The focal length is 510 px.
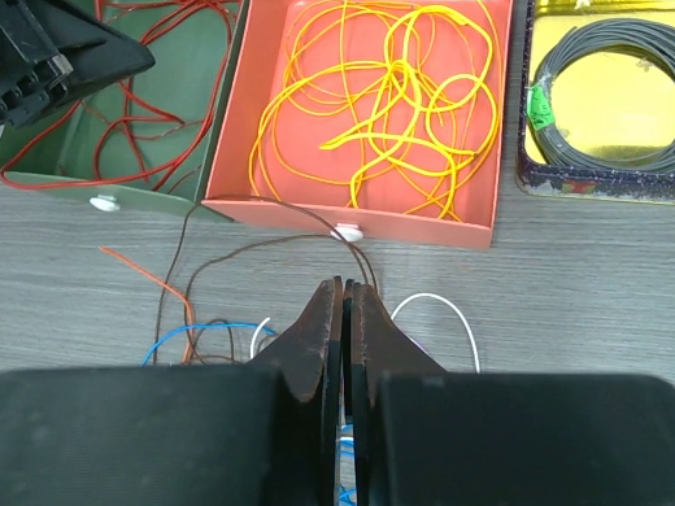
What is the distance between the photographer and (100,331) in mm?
409

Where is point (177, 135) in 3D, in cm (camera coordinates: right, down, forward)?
(-13.3, -9.7, 42.3)

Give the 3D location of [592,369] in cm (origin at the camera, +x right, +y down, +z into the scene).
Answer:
(15.7, 7.2, 30.8)

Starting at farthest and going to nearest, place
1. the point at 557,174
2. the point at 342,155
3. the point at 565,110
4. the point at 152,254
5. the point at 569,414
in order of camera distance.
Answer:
the point at 152,254
the point at 342,155
the point at 565,110
the point at 557,174
the point at 569,414

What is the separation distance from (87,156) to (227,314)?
0.647 ft

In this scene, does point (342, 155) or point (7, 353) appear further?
point (7, 353)

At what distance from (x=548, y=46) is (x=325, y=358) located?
13.55 inches

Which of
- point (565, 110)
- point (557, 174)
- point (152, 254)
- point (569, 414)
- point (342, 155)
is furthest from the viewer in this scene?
point (152, 254)

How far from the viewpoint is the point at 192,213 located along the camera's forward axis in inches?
15.00

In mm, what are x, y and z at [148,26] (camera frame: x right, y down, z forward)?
(-169, -203, 452)

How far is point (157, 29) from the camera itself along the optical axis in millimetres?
450

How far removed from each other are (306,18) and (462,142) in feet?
0.554

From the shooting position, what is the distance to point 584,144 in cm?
32.8

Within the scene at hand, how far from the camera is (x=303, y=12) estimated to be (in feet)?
1.337

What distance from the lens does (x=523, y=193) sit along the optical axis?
33.8 centimetres

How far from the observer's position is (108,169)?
0.436 metres

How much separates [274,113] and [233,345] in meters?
0.180

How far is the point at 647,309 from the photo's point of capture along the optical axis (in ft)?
1.002

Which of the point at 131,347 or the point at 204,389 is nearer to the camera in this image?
the point at 204,389

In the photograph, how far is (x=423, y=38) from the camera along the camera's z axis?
37.6 centimetres

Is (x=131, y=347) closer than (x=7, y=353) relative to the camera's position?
Yes

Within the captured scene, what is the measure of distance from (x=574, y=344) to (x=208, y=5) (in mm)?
397

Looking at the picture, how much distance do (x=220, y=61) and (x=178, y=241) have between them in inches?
6.12
